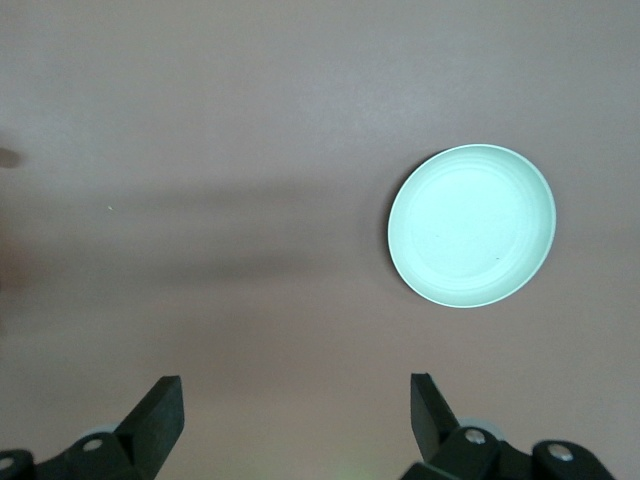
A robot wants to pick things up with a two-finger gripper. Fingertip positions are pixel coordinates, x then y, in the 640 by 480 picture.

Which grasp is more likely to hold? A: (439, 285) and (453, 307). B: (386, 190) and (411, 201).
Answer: B

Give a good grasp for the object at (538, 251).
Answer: [[418, 299], [433, 277]]

